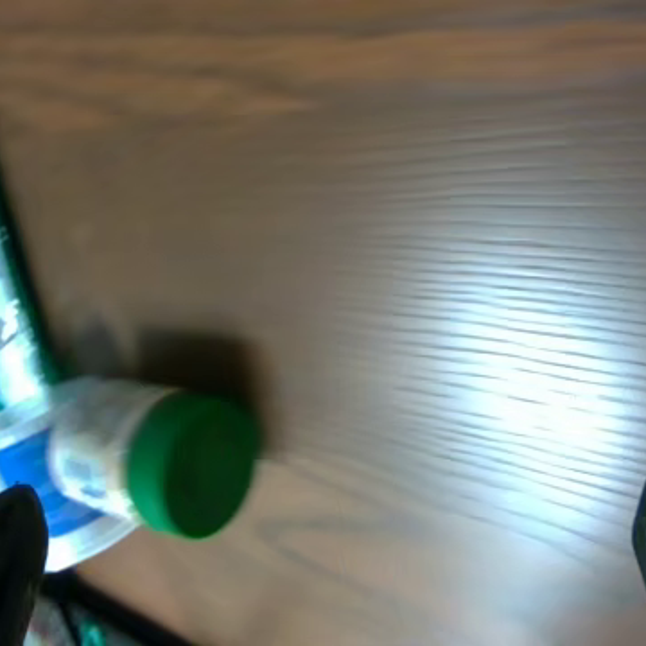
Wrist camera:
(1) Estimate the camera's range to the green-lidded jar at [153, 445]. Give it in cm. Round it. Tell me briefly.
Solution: Relative to the camera, the green-lidded jar at [153, 445] sits at a depth of 25 centimeters.
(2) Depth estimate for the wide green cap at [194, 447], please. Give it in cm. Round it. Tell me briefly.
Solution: The wide green cap at [194, 447] appears at a camera distance of 26 centimeters.
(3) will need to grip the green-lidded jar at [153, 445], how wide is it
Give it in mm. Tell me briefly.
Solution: To grasp the green-lidded jar at [153, 445], the gripper must open about 60 millimeters.
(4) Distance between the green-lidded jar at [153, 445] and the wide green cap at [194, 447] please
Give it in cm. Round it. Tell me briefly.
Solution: Straight-line distance, the green-lidded jar at [153, 445] to the wide green cap at [194, 447]: 2 centimeters.
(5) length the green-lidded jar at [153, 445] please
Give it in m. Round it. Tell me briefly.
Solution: Along its longest axis, the green-lidded jar at [153, 445] measures 0.10 meters.
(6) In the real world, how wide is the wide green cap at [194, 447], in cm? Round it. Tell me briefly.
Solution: To grasp the wide green cap at [194, 447], the gripper must open about 6 centimeters.
